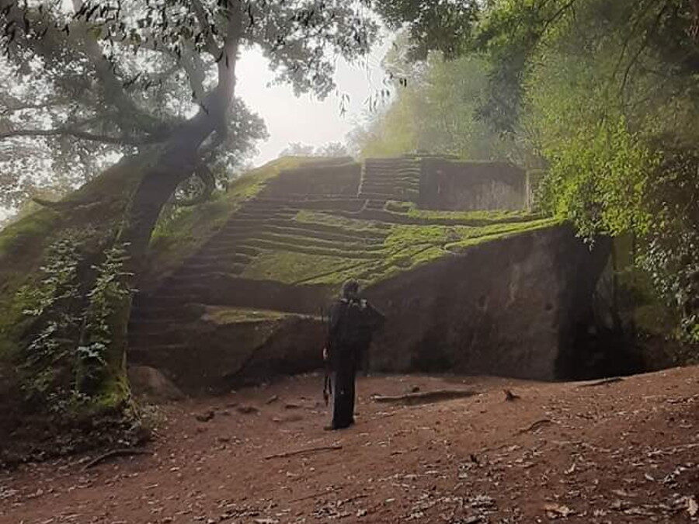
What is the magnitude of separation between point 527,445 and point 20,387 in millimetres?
6436

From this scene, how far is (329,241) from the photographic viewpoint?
45.6ft

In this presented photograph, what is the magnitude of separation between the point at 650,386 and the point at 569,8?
6.02 m

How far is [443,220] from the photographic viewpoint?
14.5 metres

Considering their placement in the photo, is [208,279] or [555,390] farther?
[208,279]

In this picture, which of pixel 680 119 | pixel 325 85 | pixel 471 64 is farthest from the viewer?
pixel 471 64

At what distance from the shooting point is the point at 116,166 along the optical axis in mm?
13016

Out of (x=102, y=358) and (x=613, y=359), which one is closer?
(x=102, y=358)

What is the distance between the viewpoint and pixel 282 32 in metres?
11.3

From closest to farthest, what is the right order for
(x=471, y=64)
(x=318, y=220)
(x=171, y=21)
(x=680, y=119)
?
(x=171, y=21), (x=680, y=119), (x=318, y=220), (x=471, y=64)

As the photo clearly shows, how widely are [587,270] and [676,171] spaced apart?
4.57 m

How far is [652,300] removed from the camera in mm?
10703

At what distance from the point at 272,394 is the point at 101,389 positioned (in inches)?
121

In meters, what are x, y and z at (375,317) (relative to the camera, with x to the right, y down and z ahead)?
(0.33, 0.71, 7.02)

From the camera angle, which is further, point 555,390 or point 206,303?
point 206,303

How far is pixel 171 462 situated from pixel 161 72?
41.3ft

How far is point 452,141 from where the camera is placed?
25.6 metres

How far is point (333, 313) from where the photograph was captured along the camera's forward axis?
6984mm

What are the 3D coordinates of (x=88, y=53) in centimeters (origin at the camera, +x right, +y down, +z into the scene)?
(-578, -460, 1213)

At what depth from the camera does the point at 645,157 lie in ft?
26.4

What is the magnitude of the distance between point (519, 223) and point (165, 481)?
982cm

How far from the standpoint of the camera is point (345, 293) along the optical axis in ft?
23.1

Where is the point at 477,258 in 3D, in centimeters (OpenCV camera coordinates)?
(275, -7, 1180)
